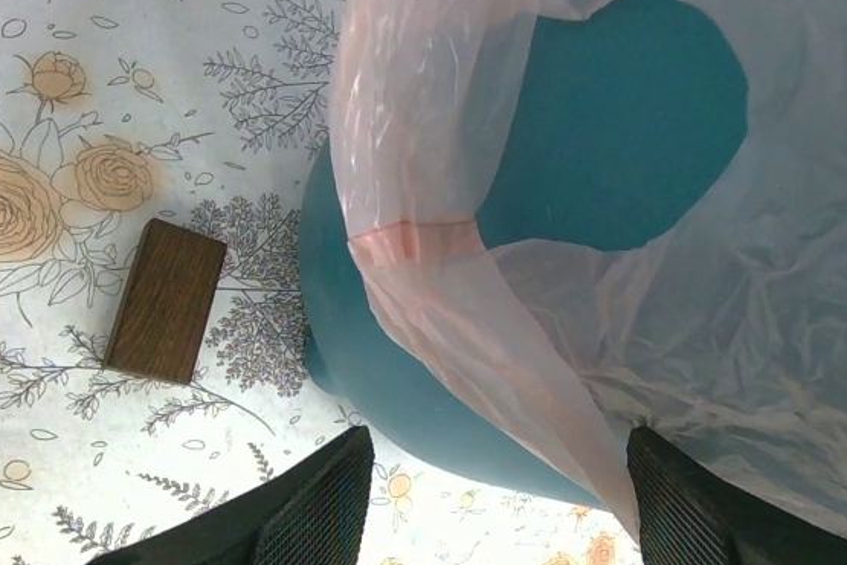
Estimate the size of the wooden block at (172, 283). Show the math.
Real size ≈ 5.8 cm
Opposite edges: (146, 375), (187, 231)
Size in pixels = sqrt((187 - 146)^2 + (375 - 231)^2) = 150 px
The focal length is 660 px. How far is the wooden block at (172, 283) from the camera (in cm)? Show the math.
Depth = focal length * real size / size in pixels = 660 * 5.8 / 150 = 25.5 cm
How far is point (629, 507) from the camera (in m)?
0.147
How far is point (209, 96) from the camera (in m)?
0.281
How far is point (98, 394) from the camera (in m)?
0.247
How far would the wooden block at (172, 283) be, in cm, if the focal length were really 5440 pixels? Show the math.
Depth = focal length * real size / size in pixels = 5440 * 5.8 / 150 = 210.3 cm
